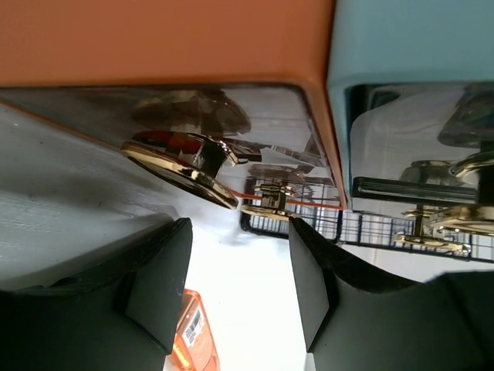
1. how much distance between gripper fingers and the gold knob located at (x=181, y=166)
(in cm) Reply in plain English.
The gap is 8.5 cm.
